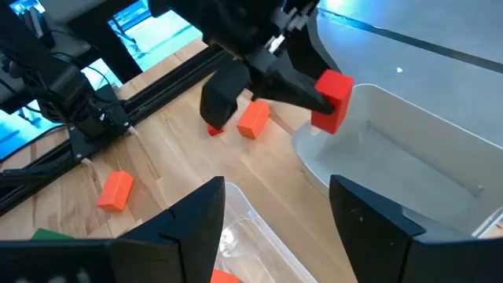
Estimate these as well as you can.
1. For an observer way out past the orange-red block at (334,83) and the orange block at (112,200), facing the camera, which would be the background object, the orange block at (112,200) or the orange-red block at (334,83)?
The orange-red block.
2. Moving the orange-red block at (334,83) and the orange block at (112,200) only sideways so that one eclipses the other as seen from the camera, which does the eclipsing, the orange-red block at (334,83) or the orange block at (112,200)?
The orange-red block.
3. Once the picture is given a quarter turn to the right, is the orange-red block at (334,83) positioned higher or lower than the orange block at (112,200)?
Lower.
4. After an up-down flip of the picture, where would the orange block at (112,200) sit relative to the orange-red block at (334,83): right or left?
Left.
